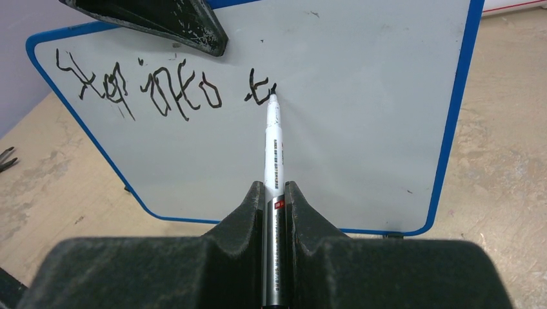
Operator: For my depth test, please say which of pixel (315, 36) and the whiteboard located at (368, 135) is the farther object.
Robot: the whiteboard located at (368, 135)
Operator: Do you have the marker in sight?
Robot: yep
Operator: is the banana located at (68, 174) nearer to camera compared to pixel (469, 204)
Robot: I can't find the banana in this picture.
